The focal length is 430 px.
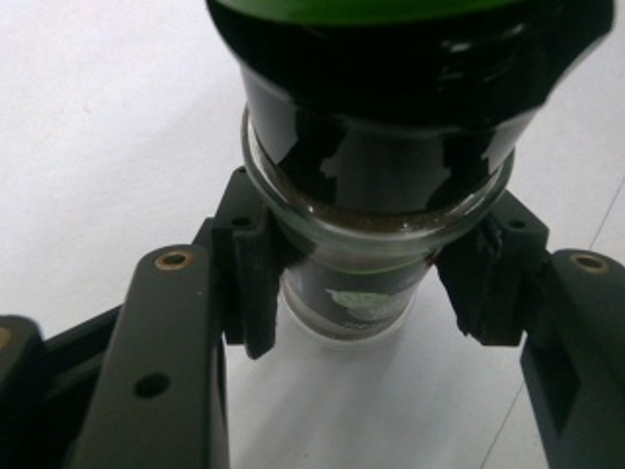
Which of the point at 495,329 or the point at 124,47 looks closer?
the point at 495,329

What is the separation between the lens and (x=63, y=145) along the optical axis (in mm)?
171

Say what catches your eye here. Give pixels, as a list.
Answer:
- glass jar (375, 186)

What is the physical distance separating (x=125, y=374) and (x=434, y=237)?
0.140 ft

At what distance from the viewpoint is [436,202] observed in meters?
0.055

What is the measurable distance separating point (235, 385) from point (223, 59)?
5.52 inches

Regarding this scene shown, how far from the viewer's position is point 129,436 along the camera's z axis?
0.133ft

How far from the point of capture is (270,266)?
7.6 centimetres

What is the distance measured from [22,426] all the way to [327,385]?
0.092m

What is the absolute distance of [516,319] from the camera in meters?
0.075

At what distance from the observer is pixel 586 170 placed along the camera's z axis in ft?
0.544

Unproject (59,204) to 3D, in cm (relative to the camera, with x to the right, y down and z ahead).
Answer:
(-9.3, -1.1, 15.9)

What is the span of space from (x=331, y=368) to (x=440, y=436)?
38 millimetres

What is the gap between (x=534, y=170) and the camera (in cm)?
16.6

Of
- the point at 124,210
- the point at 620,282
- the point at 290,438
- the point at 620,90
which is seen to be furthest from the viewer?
the point at 620,90

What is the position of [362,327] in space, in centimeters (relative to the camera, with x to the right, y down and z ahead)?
(1.2, 2.3, 10.4)

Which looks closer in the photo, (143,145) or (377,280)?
(377,280)

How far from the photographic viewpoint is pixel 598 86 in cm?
18.6
